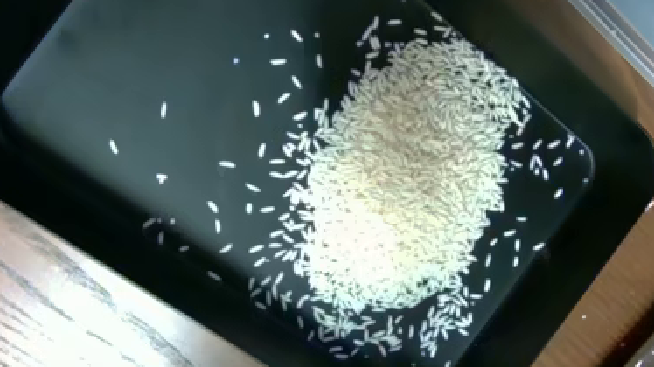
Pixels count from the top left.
The estimated depth of the spot at pixel 432,357 from the camera is 28.9 cm.
As far as I can tell, the spot at pixel 74,34 is 26.0 cm from the camera.
From the viewpoint of this photo, the spot at pixel 161,201 is 26.9 cm away.
The picture puts the spot at pixel 156,70 at a depth of 26.4 cm.
